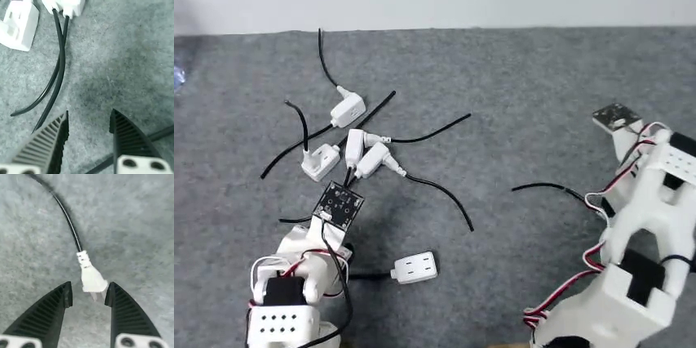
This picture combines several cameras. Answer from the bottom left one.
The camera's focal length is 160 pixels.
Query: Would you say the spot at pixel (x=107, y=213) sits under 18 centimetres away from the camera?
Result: yes
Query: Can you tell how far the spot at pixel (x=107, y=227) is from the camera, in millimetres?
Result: In this image, the depth of the spot at pixel (x=107, y=227) is roughly 146 millimetres.
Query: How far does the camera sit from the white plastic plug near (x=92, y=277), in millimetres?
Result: Measured from the camera, the white plastic plug near (x=92, y=277) is 150 millimetres away.
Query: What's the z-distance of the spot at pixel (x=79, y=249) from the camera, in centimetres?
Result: The camera is separated from the spot at pixel (x=79, y=249) by 14.9 centimetres.
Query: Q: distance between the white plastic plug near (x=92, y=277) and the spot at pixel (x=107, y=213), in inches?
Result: The segment joining the white plastic plug near (x=92, y=277) and the spot at pixel (x=107, y=213) has a length of 2.3 inches.
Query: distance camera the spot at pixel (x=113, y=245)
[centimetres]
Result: The distance from the camera to the spot at pixel (x=113, y=245) is 15.3 centimetres.
